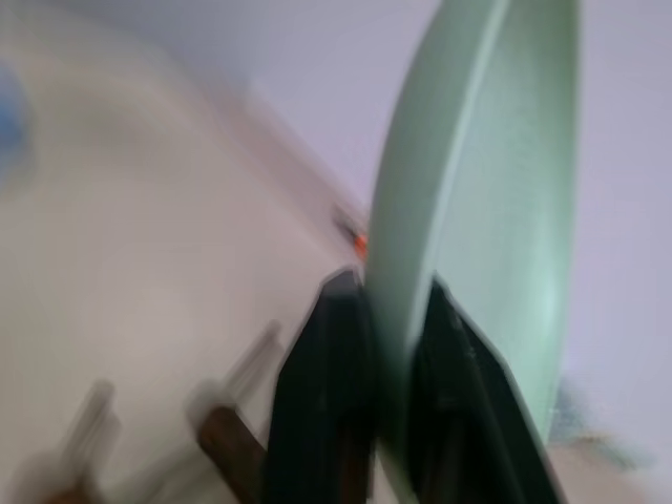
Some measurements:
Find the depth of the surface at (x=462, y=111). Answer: 66 millimeters
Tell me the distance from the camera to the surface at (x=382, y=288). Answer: 70 millimeters
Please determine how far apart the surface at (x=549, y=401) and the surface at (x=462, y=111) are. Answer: 192 millimeters
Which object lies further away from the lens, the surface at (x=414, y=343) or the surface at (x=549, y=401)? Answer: the surface at (x=549, y=401)
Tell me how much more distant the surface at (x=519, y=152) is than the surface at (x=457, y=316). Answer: 97 millimeters
